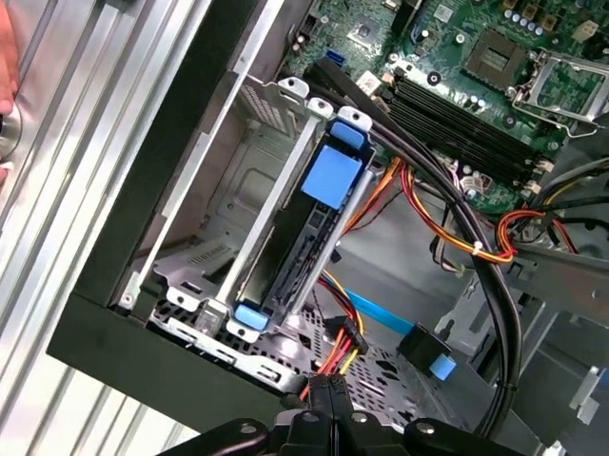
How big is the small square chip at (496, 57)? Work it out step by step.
Actual span ≈ 4.0 cm
Edges: (484, 82), (507, 38)
Apparent span = √((507 − 484)² + (82 − 38)²) = 50 px
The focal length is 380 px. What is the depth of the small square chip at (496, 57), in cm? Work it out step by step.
Distance = focal length × actual span / apparent span = 380 × 4.0 / 50 = 30.4 cm
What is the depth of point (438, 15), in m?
0.314
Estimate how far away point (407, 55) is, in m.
0.317
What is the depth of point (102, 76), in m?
0.341
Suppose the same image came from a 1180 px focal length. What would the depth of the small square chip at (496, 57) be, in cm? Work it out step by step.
Distance = focal length × actual span / apparent span = 1180 × 4.0 / 50 = 94.4 cm
